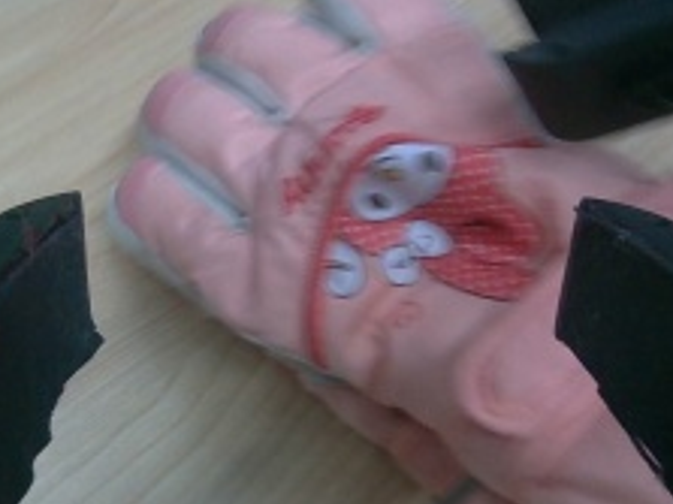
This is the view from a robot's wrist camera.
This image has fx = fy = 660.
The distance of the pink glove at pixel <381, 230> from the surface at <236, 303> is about 4 cm.
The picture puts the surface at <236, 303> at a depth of 17 cm.
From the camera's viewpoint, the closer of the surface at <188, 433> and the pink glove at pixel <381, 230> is the pink glove at pixel <381, 230>.
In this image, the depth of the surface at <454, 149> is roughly 15 cm.
